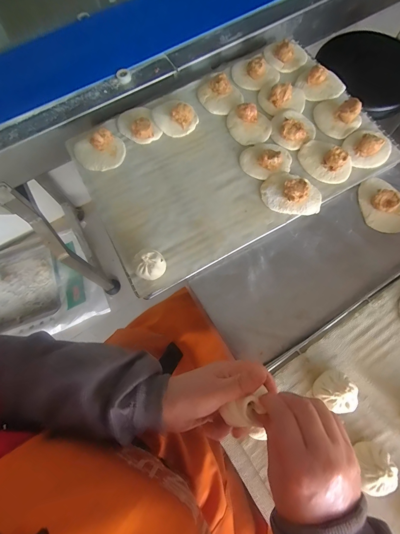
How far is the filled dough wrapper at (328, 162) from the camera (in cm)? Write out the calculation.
Edges: (298, 160), (351, 160)
Real size ≈ 10.4 cm
Size in the image = 351 − 298 = 53 px
Focal length ≈ 270 px
Distance = focal length × real size / size in the image = 270 × 10.4 / 53 = 53.0 cm
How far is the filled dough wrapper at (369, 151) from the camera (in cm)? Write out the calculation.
Edges: (342, 147), (391, 147)
Real size ≈ 9.8 cm
Size in the image = 391 − 342 = 49 px
Distance = focal length × real size / size in the image = 270 × 9.8 / 49 = 54.0 cm
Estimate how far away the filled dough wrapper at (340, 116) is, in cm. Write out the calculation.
Edges: (313, 118), (361, 118)
Real size ≈ 9.9 cm
Size in the image = 361 − 313 = 48 px
Distance = focal length × real size / size in the image = 270 × 9.9 / 48 = 55.7 cm
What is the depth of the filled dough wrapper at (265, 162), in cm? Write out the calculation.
Edges: (239, 161), (292, 161)
Real size ≈ 10.4 cm
Size in the image = 292 − 239 = 53 px
Distance = focal length × real size / size in the image = 270 × 10.4 / 53 = 53.0 cm
